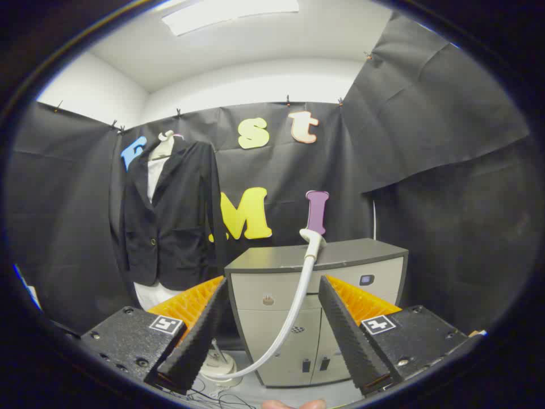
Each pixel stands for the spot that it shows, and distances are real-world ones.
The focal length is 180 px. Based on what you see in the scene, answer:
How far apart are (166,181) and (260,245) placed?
63.0 centimetres

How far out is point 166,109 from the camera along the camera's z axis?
1.501m

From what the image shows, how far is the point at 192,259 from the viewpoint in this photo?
20.72 inches

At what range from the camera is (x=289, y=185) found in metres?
1.005

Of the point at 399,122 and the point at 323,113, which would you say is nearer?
the point at 399,122

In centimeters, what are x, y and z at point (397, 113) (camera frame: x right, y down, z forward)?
(49.2, -42.1, 50.7)

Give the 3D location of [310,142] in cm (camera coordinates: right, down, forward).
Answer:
(22.6, -42.2, 102.0)

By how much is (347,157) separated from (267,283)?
88.5 cm

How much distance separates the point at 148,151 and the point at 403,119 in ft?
3.368

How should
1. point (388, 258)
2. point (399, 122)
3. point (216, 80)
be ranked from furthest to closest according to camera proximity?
point (216, 80) → point (399, 122) → point (388, 258)

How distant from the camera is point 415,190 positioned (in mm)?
573

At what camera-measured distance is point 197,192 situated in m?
0.571

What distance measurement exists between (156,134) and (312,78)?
133.1cm

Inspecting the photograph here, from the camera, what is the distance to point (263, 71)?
130.8cm

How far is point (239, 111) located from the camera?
106.8cm

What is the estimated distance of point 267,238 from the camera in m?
0.985

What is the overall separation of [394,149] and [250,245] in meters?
0.894

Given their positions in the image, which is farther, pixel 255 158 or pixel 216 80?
pixel 216 80

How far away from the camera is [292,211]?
999 mm

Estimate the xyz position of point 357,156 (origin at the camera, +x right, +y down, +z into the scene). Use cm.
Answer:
(48.7, -31.7, 93.4)

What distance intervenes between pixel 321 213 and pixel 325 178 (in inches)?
9.23

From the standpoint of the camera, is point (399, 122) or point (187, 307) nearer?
point (187, 307)

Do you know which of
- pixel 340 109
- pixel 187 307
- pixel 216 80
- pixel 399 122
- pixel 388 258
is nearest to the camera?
pixel 187 307
